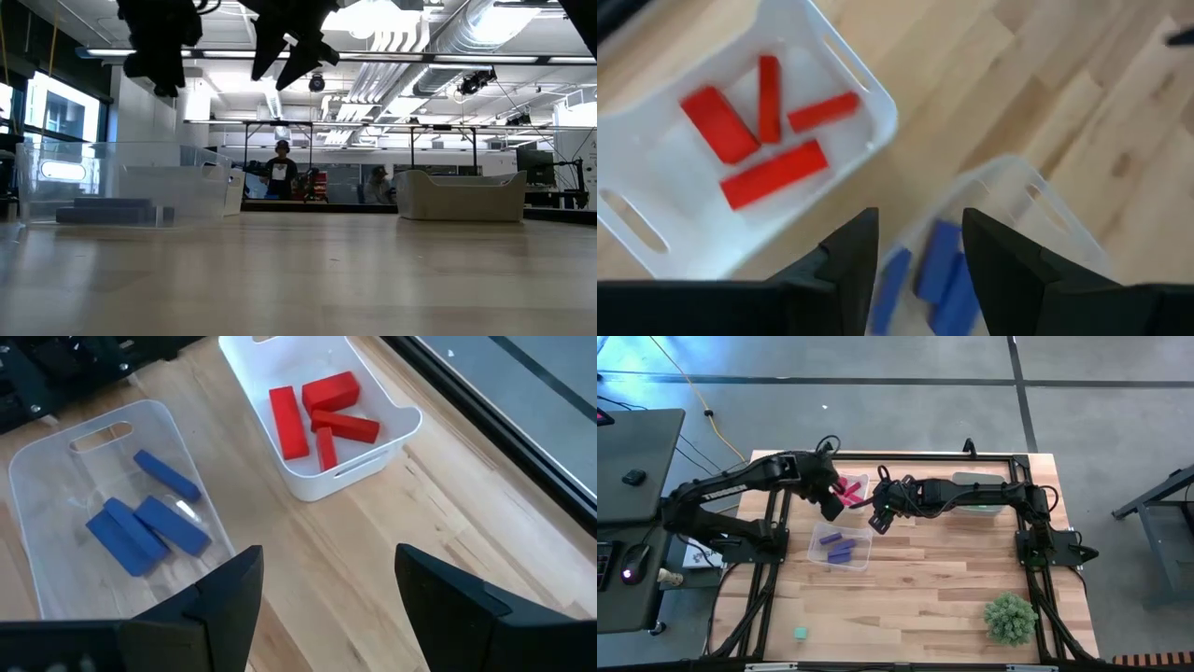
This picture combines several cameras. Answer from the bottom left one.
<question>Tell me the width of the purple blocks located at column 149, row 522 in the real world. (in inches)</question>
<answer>1.0 in</answer>
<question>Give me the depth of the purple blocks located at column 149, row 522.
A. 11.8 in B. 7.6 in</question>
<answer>A</answer>
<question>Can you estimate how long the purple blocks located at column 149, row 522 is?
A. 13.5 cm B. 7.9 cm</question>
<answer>B</answer>
